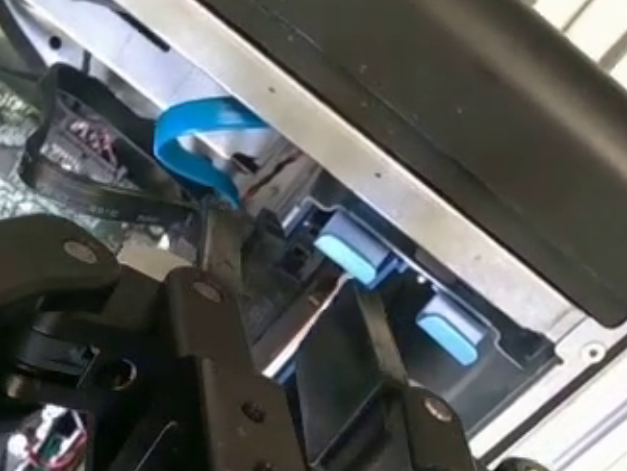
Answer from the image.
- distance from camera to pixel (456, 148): 15.8 centimeters
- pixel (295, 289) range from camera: 19.3 centimeters
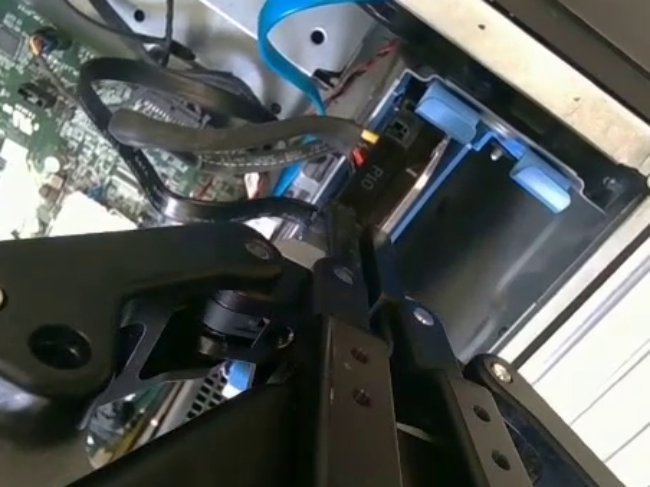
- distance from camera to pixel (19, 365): 6.6 centimeters
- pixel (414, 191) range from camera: 16.5 centimeters
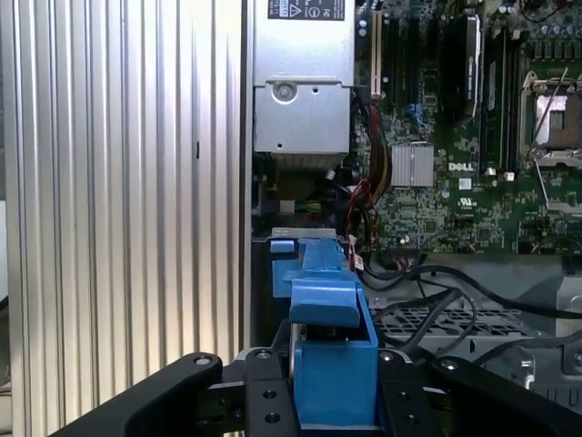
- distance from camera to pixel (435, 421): 7.9 centimeters
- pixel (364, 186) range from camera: 32.6 centimeters
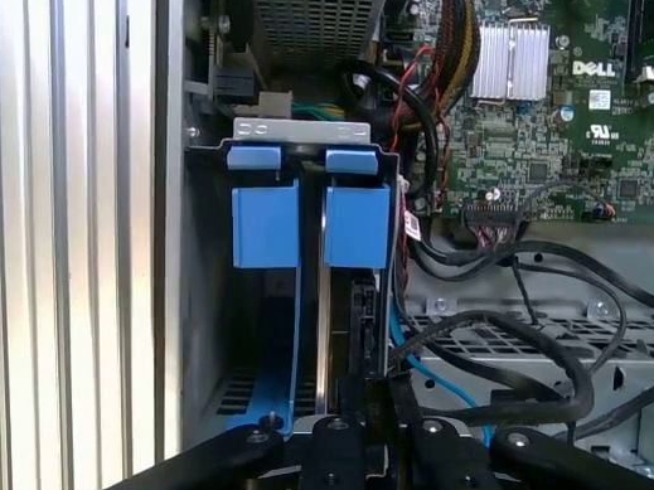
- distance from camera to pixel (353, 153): 15.8 centimeters
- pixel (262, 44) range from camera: 22.1 centimeters
